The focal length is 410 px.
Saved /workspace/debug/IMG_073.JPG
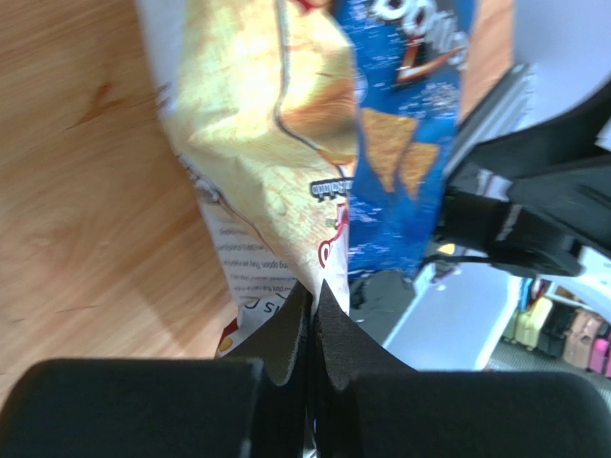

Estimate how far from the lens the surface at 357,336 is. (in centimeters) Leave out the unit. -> 9.1
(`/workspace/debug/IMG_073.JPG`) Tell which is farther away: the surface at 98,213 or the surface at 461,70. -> surface at 461,70
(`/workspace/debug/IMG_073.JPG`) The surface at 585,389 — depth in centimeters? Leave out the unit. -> 3.2
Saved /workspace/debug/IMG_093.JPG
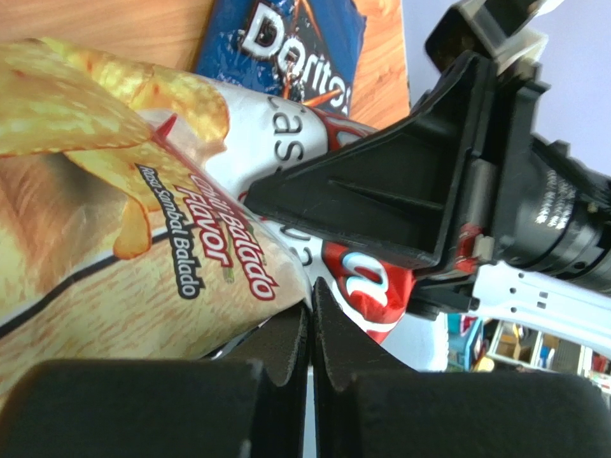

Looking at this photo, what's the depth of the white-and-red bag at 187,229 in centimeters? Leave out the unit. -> 11.9
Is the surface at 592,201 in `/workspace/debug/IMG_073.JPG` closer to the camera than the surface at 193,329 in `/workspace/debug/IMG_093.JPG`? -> no
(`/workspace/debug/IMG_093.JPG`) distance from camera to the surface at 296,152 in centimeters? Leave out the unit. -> 18.1
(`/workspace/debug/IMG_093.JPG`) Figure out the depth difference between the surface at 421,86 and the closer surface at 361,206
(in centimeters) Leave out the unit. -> 44.4
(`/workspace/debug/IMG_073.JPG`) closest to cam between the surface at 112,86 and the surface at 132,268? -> surface at 112,86
